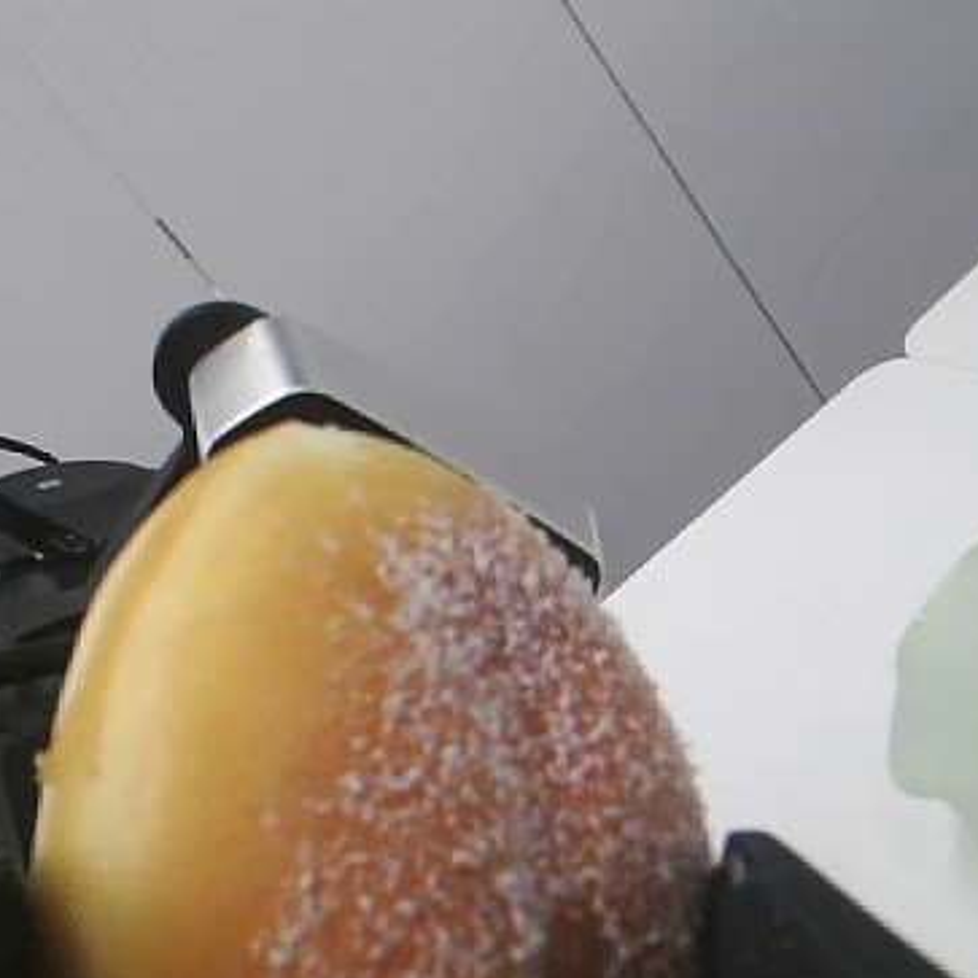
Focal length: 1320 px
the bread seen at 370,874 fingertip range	2.1cm
